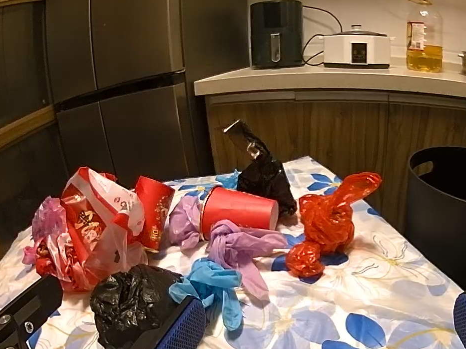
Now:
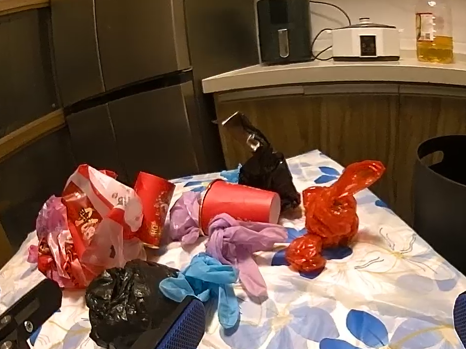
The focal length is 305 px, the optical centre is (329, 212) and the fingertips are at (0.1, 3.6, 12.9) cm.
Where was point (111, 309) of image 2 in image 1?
[120, 314]
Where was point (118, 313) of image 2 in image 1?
[128, 318]
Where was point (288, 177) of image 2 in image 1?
[287, 185]
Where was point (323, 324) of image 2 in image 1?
[325, 327]
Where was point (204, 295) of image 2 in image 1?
[209, 300]
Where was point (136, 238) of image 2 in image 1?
[137, 243]
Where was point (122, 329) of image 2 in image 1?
[132, 335]
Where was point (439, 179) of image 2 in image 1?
[430, 189]
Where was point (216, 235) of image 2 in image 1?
[218, 241]
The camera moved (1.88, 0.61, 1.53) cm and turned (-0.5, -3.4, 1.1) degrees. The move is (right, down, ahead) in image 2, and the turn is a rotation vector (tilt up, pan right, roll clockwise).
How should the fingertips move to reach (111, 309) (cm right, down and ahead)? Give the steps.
Match in image 1: (120, 314)
Lens distortion: too large to triangulate
Estimated depth ≈ 18.6 cm
Right of the camera ≈ -17.3 cm
Down from the camera ≈ 7.7 cm
Offset = (right, down, depth) - fingertips = (-17.3, 7.7, 18.6) - (0.1, 3.6, 12.9) = (-17.4, 4.1, 5.7) cm
Would the fingertips close on that exact spot? no
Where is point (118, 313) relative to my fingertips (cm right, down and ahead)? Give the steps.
Match in image 1: (128, 318)
Lens distortion: too large to triangulate
Estimated depth ≈ 18.5 cm
Right of the camera ≈ -16.5 cm
Down from the camera ≈ 7.8 cm
Offset = (right, down, depth) - fingertips = (-16.5, 7.8, 18.5) - (0.1, 3.6, 12.9) = (-16.6, 4.2, 5.6) cm
Would the fingertips close on that exact spot? no
